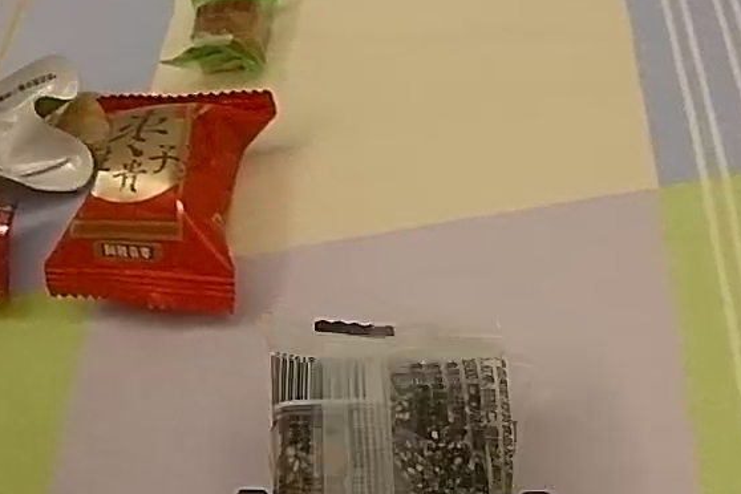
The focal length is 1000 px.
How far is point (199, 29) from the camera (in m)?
0.29
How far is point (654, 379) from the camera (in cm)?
20.1
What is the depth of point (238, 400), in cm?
22.3
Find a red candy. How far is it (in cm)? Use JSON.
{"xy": [148, 230], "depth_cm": 23.2}
